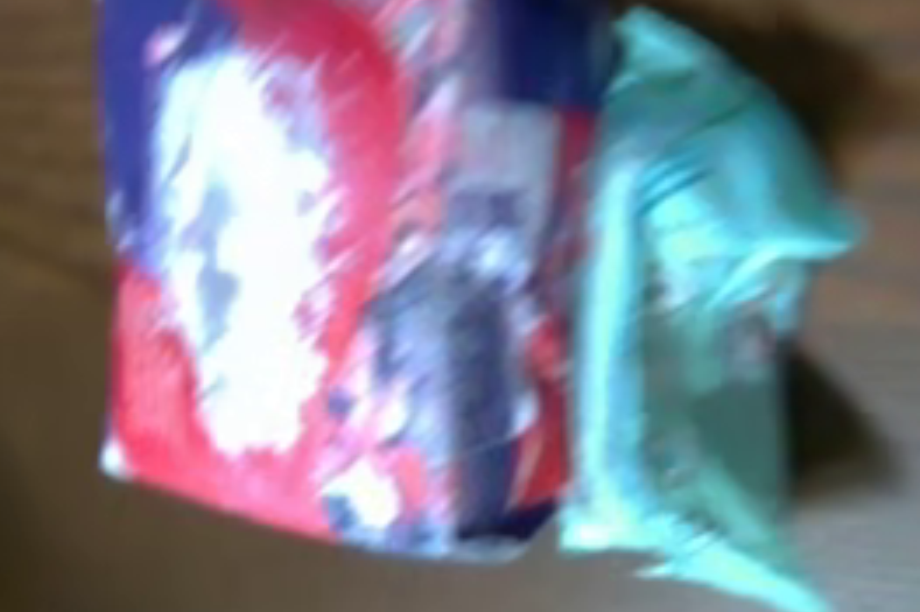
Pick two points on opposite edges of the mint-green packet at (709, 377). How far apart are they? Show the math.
Actual size ≈ 10.9 cm
Endpoints: (693, 579), (736, 67)
Size in the image = √((736 − 693)² + (579 − 67)²) = 514 px
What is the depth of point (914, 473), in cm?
25.8
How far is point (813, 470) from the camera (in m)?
0.269
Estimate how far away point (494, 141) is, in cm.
22.7
